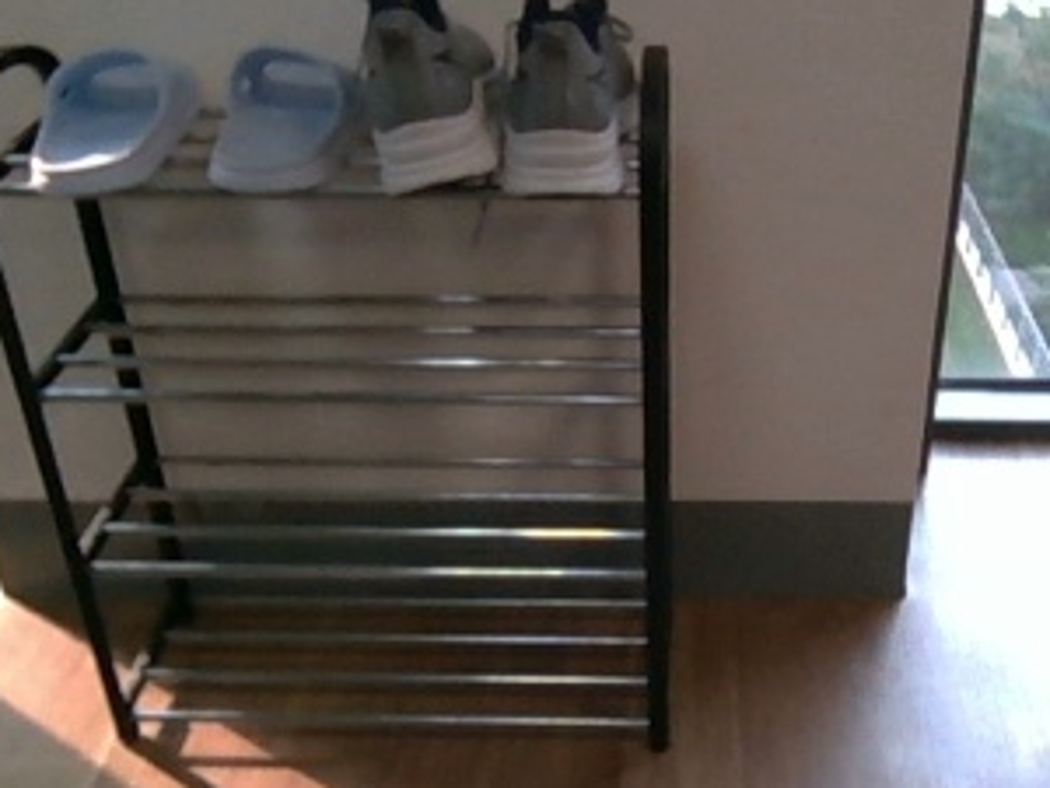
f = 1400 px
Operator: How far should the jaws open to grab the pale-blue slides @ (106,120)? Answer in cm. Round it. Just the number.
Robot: 10
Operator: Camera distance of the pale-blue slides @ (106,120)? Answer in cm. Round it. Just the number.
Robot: 101
